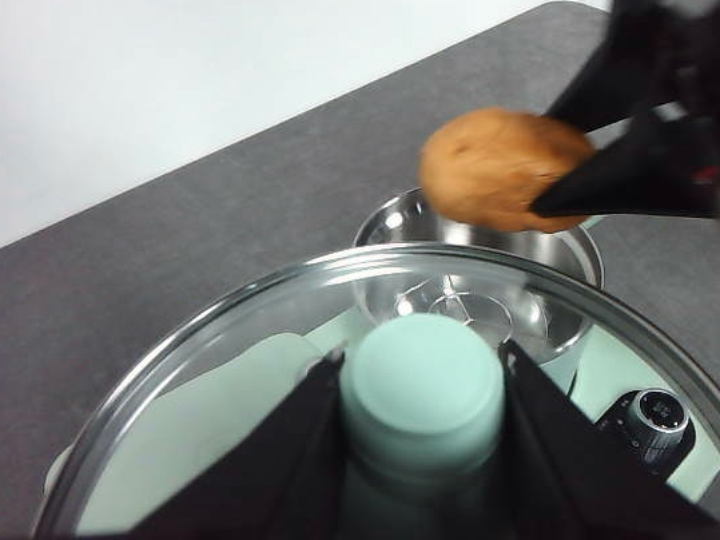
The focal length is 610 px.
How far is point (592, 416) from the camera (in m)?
0.388
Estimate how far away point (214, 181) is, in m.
0.656
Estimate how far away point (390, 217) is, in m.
0.399
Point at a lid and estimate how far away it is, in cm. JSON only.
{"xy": [209, 382], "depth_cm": 16.0}
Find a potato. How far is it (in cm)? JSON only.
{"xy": [494, 158], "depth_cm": 27.0}
